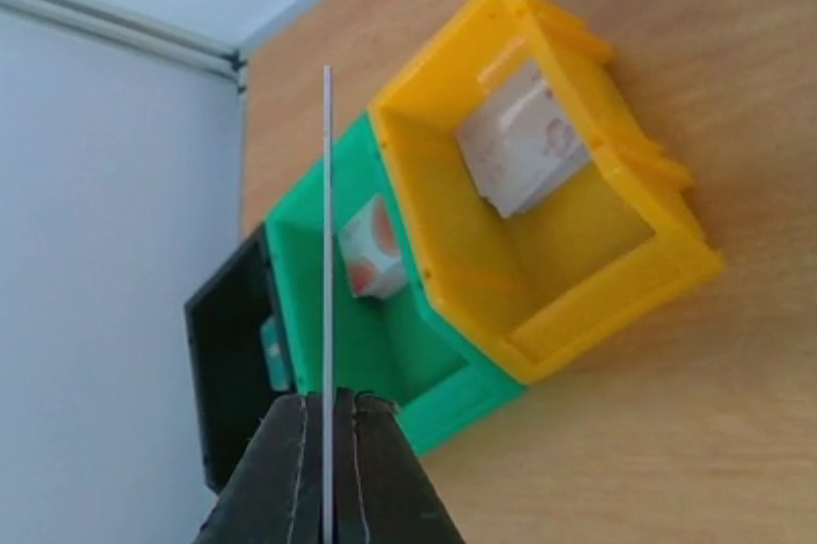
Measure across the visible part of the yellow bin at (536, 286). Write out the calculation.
Real size ≈ 17.9 cm
Edges: (434, 40), (617, 330)
Apparent size = sqrt((617 - 434)^2 + (330 - 40)^2) = 343 px
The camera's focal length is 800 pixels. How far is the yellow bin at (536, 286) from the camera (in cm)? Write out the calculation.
Distance = focal length * real size / apparent size = 800 * 17.9 / 343 = 41.7 cm
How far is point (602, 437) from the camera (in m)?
0.396
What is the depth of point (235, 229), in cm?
82.0
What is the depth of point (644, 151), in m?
0.360
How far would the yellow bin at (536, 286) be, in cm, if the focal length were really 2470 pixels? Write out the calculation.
Distance = focal length * real size / apparent size = 2470 * 17.9 / 343 = 128.9 cm
